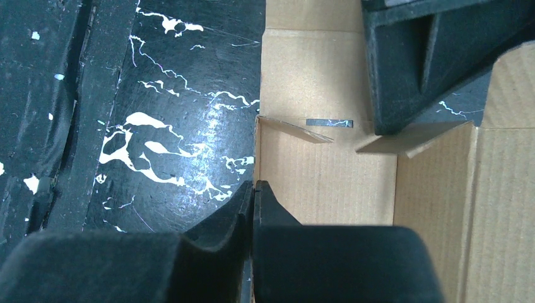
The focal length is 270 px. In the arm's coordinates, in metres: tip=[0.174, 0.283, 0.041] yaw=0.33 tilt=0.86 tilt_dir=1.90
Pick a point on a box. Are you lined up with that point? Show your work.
Box: at (439, 179)
Where the gripper would land if lowered straight down: (255, 181)
Offset right in the picture ~ 0.076 m
Offset up in the picture ~ 0.008 m
Picture right, in the arm's axes = (cos(yaw), sin(yaw)) = (cos(0.33), sin(0.33)) = (0.946, 0.324)
Picture up, in the arm's axes = (-sin(yaw), cos(yaw)) = (-0.324, 0.946)
Move = offset right * picture right + offset up * picture up = 0.076 * (0.946, 0.324) + 0.008 * (-0.324, 0.946) = (0.069, 0.032) m
Goal = tip + move = (0.174, 0.283) + (0.069, 0.032) = (0.243, 0.315) m
Distance to move = sqrt(0.069**2 + 0.032**2) = 0.076 m
Lined up (within 0.02 m)? 0.076 >= 0.02, so no
